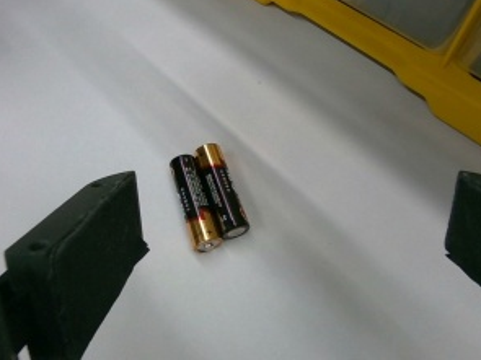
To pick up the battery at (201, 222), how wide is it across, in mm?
12
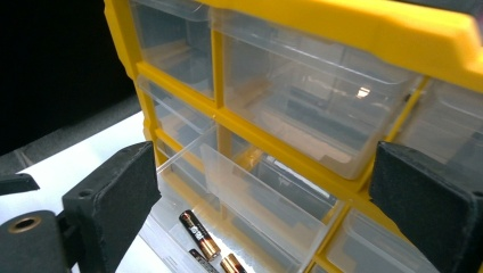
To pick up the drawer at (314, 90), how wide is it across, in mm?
111
